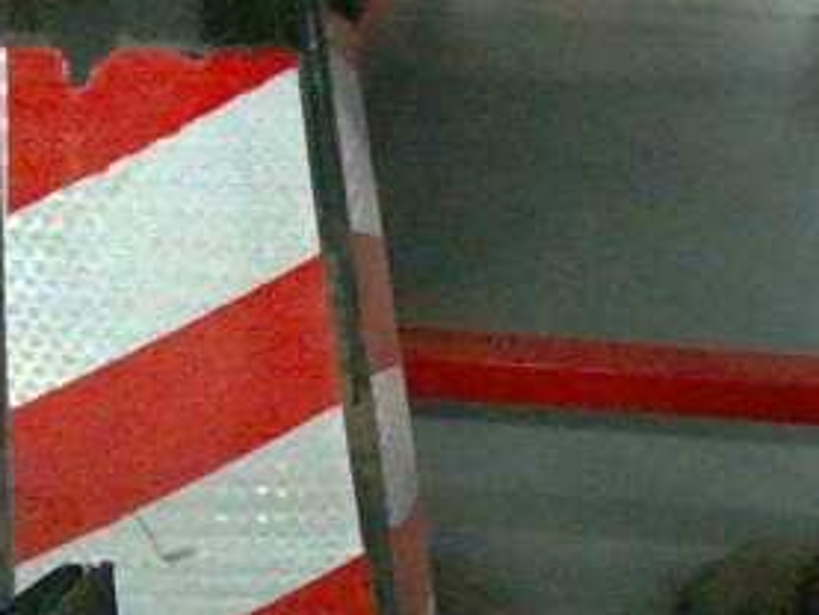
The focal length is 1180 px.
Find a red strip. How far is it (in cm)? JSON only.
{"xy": [149, 424], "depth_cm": 43.3}
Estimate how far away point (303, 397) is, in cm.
43.6
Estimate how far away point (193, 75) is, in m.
0.38
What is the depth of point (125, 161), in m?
0.39
